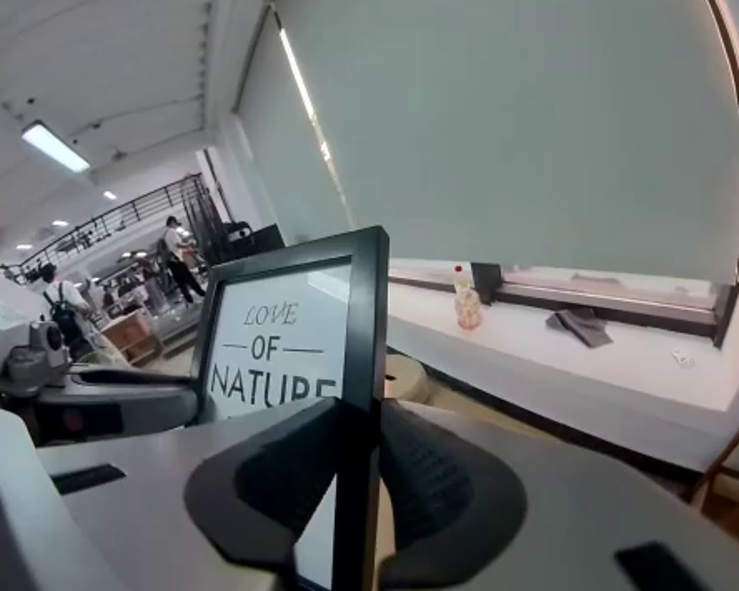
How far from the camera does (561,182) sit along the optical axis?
0.681 meters

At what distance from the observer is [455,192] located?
41.32 inches

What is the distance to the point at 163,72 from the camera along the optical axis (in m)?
1.685

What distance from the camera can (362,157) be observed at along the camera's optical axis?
4.628 feet

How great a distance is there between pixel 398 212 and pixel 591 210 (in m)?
0.969

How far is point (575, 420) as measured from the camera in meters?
0.772

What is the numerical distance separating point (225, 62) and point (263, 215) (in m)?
2.191

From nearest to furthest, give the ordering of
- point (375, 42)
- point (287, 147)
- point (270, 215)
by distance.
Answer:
point (375, 42) → point (287, 147) → point (270, 215)

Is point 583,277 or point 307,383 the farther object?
point 583,277

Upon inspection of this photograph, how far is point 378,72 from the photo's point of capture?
3.194 feet

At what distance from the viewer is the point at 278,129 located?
205.9cm

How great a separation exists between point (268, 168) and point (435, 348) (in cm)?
283.4

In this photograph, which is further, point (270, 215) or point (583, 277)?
point (270, 215)

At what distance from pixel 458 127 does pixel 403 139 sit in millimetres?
321

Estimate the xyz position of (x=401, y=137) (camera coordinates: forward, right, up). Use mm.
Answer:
(1105, 167, 776)

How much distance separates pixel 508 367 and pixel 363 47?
163.6cm

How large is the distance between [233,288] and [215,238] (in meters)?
1.385

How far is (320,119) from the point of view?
1514mm

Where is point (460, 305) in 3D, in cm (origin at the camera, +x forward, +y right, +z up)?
(110.9, 40.7, -4.8)

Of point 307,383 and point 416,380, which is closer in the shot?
point 307,383

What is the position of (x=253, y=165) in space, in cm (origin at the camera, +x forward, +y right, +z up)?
(319.0, -168.7, 187.9)

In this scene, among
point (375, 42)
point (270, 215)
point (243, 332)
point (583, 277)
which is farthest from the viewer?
point (270, 215)

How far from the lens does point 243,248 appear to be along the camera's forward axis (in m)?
1.386
